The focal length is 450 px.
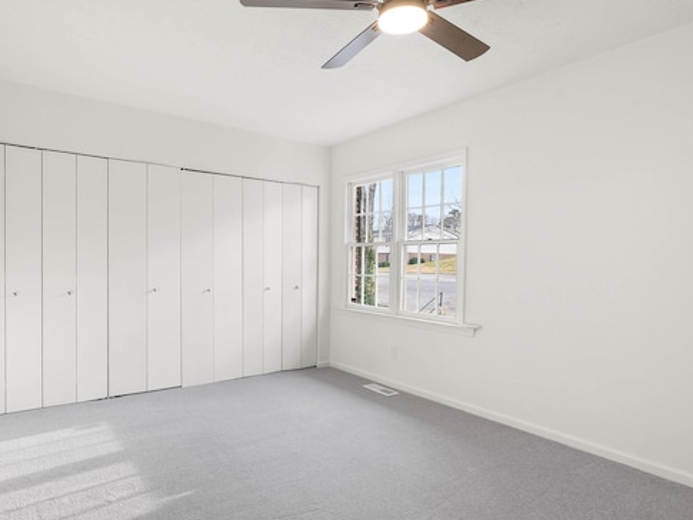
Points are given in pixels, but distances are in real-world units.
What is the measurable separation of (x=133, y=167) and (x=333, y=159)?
2.37m

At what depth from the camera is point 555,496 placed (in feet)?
8.45

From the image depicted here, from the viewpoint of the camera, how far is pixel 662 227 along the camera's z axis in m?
2.93

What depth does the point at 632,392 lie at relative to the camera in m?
3.05

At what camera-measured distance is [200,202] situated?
14.9 ft

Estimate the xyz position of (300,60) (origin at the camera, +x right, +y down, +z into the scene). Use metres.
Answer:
(-0.34, -1.43, 3.18)

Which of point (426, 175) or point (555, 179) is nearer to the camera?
point (555, 179)

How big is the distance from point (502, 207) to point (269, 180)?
8.37 ft

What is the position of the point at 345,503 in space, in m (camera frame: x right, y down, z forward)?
(-0.01, 1.30, 2.40)

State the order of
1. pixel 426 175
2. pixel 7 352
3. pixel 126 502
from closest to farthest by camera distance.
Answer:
pixel 126 502 → pixel 7 352 → pixel 426 175

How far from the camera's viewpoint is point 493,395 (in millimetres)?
3786

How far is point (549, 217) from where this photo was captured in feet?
11.4

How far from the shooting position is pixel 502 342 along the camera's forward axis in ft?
12.3

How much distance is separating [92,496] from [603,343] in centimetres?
331

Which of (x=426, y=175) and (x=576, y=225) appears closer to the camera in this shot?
(x=576, y=225)

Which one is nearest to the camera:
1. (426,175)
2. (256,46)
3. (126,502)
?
(126,502)

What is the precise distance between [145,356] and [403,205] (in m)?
2.99

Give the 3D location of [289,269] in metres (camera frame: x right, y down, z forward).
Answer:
(-0.68, 0.11, 5.22)

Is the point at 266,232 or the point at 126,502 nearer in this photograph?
the point at 126,502

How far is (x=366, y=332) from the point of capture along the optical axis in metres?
5.04

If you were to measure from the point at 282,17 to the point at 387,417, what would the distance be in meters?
3.03

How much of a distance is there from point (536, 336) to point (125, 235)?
3656 millimetres

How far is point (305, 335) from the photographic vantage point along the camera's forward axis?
538cm
